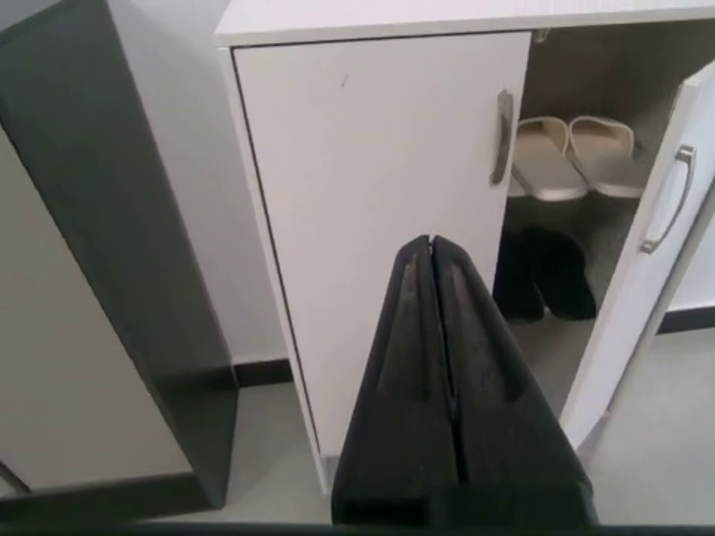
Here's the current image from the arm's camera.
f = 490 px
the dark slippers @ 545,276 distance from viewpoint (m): 0.694
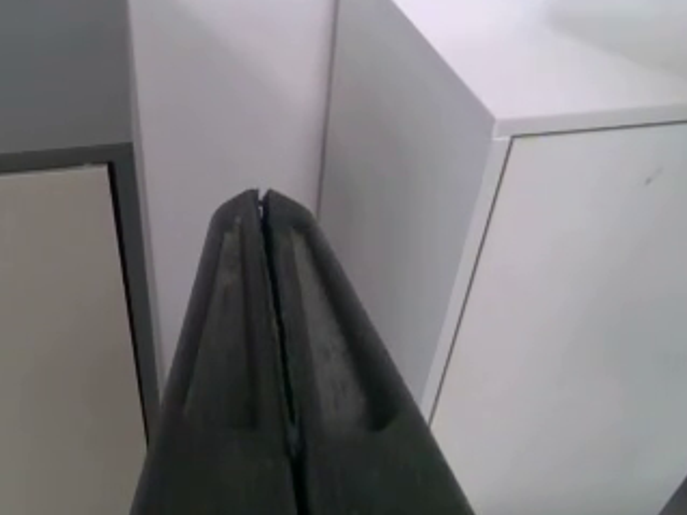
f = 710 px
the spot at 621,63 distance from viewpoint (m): 0.400
